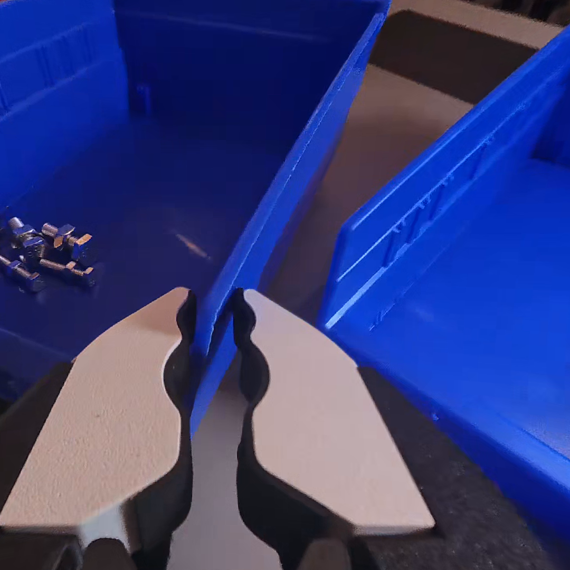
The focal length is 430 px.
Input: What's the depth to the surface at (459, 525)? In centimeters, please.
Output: Around 6.6 cm.
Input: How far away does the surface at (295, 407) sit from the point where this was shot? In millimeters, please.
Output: 84 mm from the camera.
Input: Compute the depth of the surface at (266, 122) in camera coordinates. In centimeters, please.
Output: Roughly 34.3 cm from the viewpoint.
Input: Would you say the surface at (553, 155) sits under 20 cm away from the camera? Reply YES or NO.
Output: NO
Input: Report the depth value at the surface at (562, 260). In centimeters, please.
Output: Looks like 31.8 cm.
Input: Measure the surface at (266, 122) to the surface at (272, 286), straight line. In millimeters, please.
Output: Approximately 137 mm.
